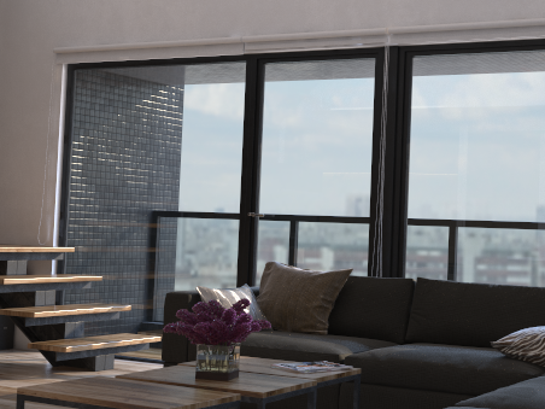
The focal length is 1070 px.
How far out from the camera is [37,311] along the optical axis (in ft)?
21.9

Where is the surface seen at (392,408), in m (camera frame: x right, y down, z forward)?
(0.55, 0.93, 4.90)

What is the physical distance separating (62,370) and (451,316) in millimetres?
2604

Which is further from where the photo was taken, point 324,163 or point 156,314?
point 156,314

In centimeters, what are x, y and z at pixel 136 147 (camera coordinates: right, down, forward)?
(-93, -39, 746)

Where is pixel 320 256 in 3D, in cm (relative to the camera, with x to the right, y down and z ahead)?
(30, 32, 666)

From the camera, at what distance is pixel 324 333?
571 cm

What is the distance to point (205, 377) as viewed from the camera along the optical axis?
4.08 m

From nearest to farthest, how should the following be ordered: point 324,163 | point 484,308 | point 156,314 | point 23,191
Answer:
point 484,308, point 324,163, point 156,314, point 23,191

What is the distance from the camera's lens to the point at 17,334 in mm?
7883

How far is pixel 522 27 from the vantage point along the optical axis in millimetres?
5898

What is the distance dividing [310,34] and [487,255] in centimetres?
176

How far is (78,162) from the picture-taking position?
7.73m

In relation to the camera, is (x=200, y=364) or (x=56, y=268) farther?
(x=56, y=268)

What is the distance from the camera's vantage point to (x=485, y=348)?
5.32m

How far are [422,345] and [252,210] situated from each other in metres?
1.98

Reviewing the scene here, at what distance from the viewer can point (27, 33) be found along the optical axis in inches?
314

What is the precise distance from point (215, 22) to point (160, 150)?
3.12 ft

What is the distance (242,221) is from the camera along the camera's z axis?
22.8 ft

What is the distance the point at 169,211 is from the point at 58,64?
1.43 meters

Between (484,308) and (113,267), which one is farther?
(113,267)

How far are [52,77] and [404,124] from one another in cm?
280

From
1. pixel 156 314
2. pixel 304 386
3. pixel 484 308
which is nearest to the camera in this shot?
pixel 304 386
